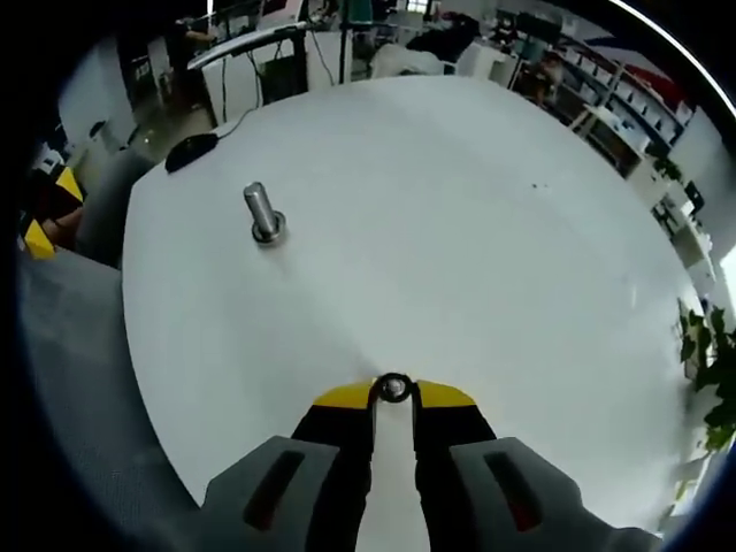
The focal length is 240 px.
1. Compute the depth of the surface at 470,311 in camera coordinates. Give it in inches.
8.2
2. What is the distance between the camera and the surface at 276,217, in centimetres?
21.5
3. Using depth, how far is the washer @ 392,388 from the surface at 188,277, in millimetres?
232
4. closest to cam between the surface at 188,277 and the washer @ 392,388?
washer @ 392,388
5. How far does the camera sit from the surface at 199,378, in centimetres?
15.5
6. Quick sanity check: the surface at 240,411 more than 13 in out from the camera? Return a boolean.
false
